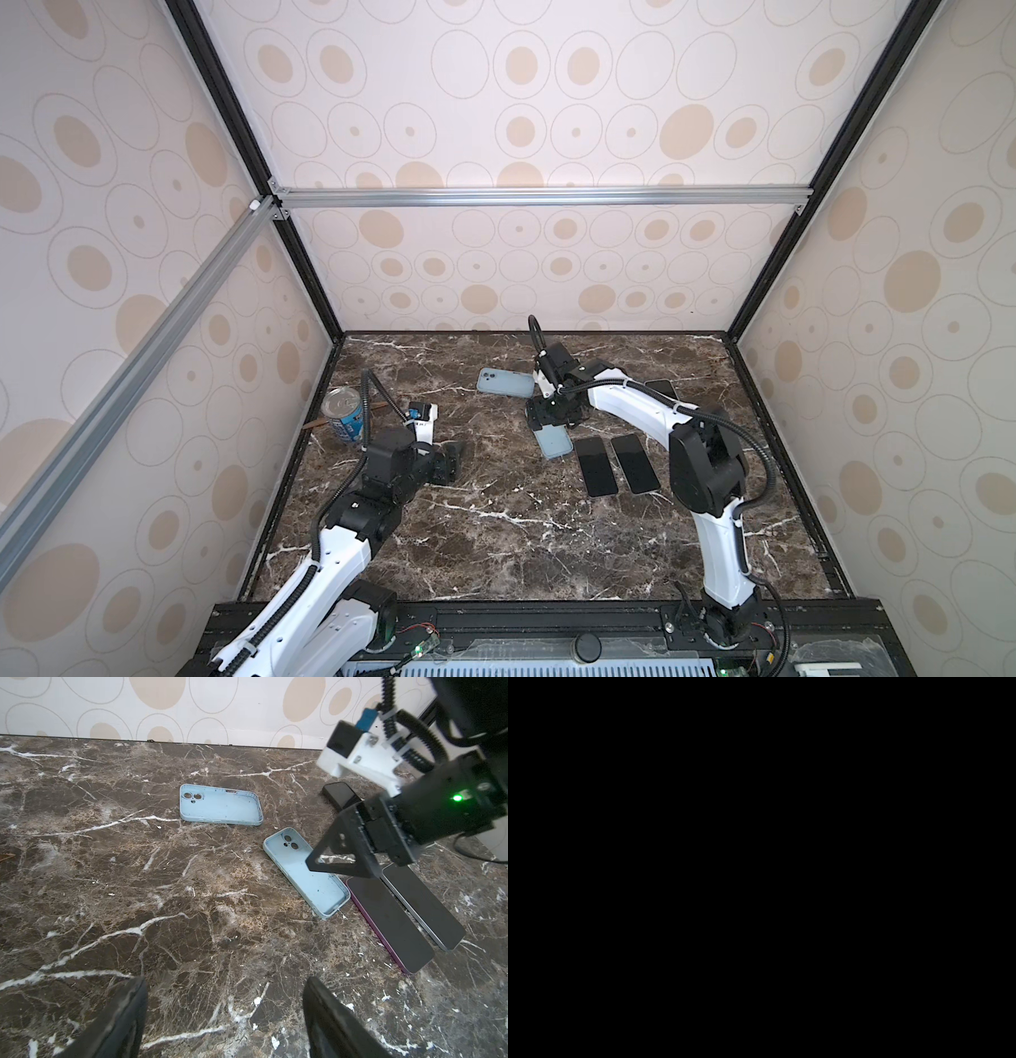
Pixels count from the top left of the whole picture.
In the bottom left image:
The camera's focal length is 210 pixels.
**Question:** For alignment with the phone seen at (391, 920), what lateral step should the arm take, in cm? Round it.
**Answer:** 26 to the right

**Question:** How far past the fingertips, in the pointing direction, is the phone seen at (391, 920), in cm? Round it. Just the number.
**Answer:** 20

